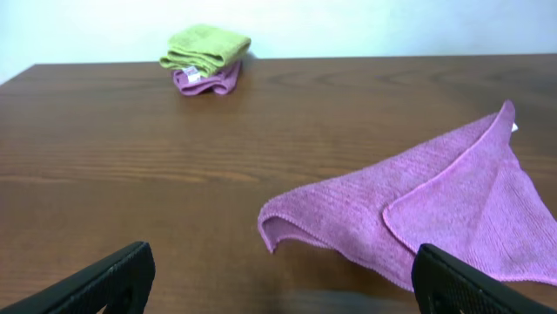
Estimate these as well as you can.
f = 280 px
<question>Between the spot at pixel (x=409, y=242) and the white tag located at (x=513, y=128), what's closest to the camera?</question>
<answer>Of the spot at pixel (x=409, y=242) and the white tag located at (x=513, y=128), the camera is closer to the spot at pixel (x=409, y=242).</answer>
